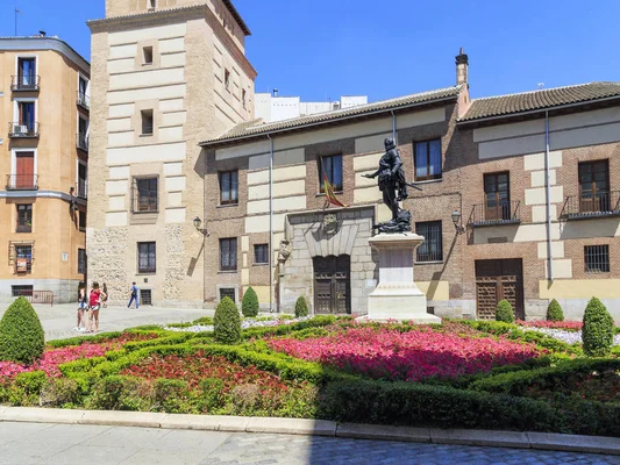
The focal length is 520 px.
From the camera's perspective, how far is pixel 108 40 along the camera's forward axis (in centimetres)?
3238

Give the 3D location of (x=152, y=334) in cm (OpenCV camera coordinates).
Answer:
(-426, 276, 1409)

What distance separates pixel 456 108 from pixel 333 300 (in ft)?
36.5

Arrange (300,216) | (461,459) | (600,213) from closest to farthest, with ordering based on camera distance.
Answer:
(461,459) < (600,213) < (300,216)

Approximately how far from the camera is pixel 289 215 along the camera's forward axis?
27801mm

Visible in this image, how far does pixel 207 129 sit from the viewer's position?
3080cm

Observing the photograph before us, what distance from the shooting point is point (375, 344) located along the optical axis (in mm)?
11332

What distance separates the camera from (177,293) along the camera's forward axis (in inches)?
1171

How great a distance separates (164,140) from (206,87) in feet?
13.1

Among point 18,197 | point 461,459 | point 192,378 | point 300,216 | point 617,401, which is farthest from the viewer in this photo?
point 18,197

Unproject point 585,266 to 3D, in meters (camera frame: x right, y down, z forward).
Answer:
(11.49, 1.43, 21.36)

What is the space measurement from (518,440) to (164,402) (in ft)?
15.5

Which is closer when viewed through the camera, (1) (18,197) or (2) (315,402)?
(2) (315,402)

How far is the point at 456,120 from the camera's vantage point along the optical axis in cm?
2386

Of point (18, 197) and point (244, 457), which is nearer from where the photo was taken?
point (244, 457)

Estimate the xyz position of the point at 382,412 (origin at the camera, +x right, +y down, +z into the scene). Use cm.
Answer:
(91, 228, 653)

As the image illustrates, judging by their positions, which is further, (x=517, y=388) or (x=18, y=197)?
(x=18, y=197)

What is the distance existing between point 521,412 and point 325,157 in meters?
22.3

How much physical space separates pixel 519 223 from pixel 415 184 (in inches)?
199

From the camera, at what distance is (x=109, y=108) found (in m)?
32.0

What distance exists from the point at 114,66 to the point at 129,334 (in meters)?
23.0

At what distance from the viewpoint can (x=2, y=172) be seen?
34.9 meters

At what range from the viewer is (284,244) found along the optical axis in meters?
27.6
